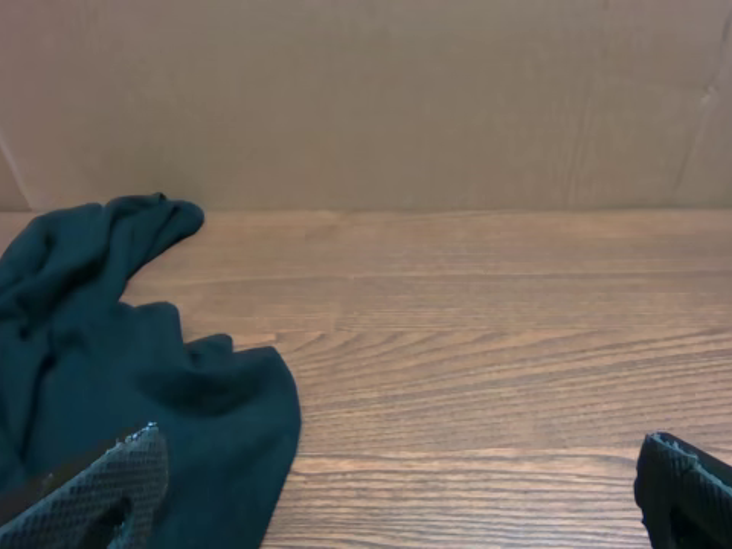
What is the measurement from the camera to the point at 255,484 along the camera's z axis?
278mm

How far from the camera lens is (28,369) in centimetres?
31.9

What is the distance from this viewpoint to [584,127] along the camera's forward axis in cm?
56.0

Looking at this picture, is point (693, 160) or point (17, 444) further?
point (693, 160)

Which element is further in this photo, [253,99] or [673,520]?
[253,99]

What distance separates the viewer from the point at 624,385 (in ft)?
1.112

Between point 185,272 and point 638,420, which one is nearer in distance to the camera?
point 638,420

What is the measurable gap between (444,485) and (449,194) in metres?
0.403

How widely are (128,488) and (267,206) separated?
0.561m

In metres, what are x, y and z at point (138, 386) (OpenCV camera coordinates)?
(-0.144, 0.071, 0.326)

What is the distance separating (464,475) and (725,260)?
0.399 metres

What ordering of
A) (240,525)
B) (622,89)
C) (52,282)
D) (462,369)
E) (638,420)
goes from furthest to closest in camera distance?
(622,89) → (52,282) → (462,369) → (638,420) → (240,525)

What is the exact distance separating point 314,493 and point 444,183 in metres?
0.418

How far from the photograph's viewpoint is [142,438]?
91 mm

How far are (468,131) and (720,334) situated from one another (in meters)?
0.331

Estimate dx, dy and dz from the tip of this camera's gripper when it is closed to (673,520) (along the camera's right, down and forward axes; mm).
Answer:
(46, 8, -15)

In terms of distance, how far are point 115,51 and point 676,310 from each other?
1.997 ft

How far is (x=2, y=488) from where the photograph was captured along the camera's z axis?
0.253m

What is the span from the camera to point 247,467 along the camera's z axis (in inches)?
11.26

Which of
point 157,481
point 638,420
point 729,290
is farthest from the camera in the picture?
point 729,290

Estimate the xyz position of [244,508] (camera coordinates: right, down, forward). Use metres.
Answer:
(-0.064, 0.124, 0.266)

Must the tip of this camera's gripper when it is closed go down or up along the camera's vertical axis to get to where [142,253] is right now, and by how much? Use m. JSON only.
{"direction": "up", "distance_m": 0.054}

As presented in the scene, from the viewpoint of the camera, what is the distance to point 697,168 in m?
0.585

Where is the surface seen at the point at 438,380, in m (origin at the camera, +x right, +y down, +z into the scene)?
(0.052, 0.076, 0.353)

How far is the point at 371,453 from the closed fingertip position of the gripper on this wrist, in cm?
21.9

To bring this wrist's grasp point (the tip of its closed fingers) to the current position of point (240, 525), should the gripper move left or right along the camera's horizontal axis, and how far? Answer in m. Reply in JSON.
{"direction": "left", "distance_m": 0.071}

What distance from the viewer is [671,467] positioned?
0.262 ft
